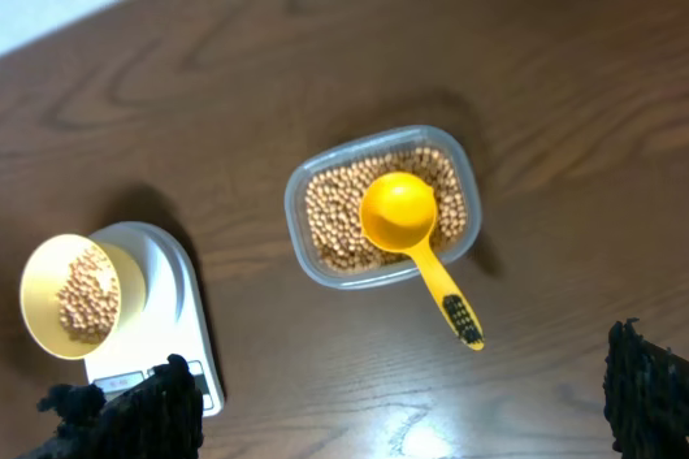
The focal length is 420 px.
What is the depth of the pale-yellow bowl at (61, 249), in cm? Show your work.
True span: about 12.0 cm
Edges: (28, 328), (126, 253)
Apparent span = sqrt((126 - 28)^2 + (328 - 253)^2) = 123 px
Depth = focal length * true span / apparent span = 420 * 12.0 / 123 = 41.0 cm
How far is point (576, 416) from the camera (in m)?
0.385
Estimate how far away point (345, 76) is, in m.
0.434
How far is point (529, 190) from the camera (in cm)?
39.6
